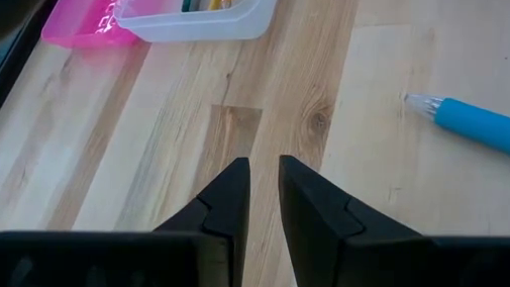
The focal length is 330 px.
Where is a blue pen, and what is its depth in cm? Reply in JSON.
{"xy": [502, 132], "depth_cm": 13.1}
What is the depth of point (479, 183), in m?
0.135
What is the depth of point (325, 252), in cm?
6.6
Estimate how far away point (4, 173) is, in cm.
32.6
